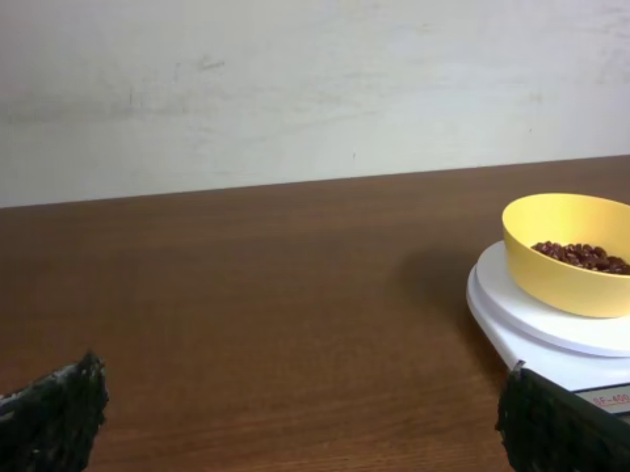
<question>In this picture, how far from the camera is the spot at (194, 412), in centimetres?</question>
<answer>29 cm.</answer>
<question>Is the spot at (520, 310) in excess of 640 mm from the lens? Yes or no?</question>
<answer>No.</answer>
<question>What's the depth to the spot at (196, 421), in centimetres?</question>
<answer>28 cm.</answer>
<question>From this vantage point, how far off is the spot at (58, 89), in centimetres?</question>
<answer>53 cm.</answer>
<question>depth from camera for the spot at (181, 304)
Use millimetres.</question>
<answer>392 mm.</answer>
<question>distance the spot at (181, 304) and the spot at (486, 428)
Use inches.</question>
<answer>11 in.</answer>
